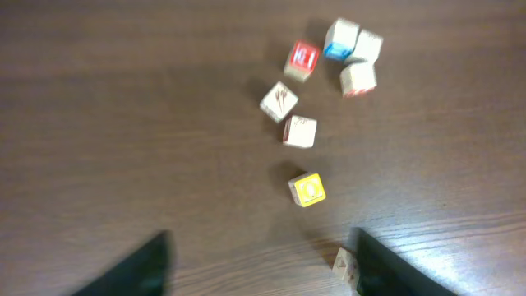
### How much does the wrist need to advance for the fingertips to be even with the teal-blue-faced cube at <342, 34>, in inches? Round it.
around 11 inches

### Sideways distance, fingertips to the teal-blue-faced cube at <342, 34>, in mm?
right by 96 millimeters

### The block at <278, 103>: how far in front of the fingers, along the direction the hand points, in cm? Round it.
around 23 centimeters

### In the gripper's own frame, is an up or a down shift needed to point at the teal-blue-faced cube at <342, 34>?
up

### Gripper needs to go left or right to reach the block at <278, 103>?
right

